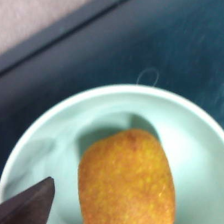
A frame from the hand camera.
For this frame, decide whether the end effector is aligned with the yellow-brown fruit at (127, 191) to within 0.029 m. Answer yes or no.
yes
